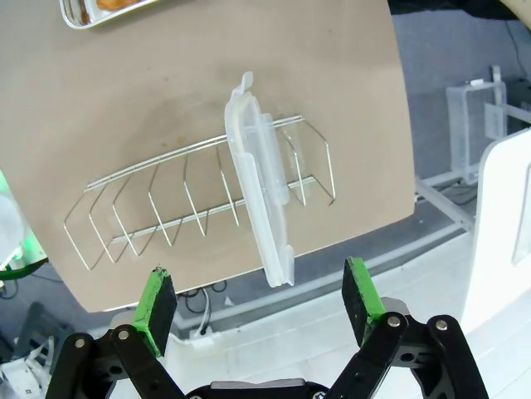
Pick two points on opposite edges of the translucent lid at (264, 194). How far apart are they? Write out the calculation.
Physical size ≈ 17.8 cm
Endpoints: (239, 85), (285, 282)
Size in the image = √((285 - 239)² + (282 - 85)²) = 202 px
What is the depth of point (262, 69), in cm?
33.9
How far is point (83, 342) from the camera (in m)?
0.08
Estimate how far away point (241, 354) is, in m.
1.42
